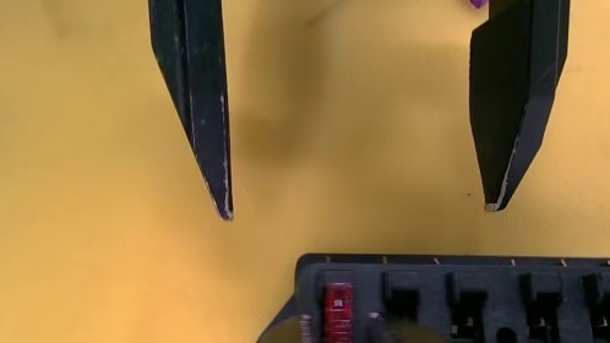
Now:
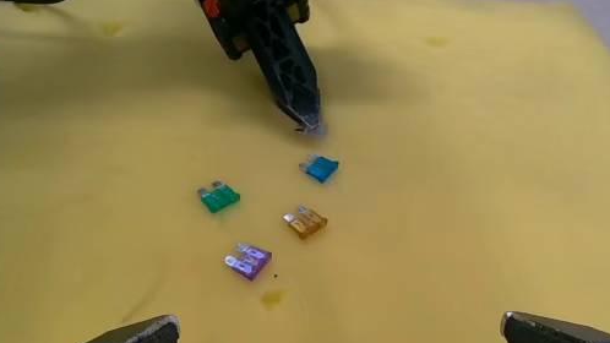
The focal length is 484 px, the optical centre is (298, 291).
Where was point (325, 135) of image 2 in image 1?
out of view
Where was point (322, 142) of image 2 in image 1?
out of view
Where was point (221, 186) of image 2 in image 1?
out of view
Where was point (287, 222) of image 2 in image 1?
out of view
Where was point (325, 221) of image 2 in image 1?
out of view
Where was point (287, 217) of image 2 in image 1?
out of view
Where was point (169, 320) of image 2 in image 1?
on the gripper
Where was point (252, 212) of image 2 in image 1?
out of view
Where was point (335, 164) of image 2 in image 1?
out of view
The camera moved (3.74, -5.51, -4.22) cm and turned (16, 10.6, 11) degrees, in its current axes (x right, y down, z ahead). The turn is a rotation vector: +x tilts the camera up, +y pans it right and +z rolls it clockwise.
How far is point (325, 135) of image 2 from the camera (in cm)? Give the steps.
Same point in image 1: out of view, so can't triangulate
Estimated depth ≈ 32.0 cm
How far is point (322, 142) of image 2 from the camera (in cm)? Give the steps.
Same point in image 1: out of view, so can't triangulate
Estimated depth ≈ 31.6 cm
